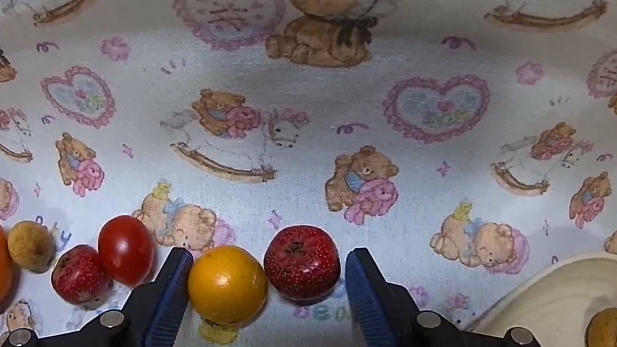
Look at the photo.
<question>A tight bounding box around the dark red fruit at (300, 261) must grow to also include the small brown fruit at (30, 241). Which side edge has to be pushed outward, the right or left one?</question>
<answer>left</answer>
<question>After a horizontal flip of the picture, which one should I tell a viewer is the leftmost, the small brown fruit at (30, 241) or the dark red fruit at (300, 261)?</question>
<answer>the dark red fruit</answer>
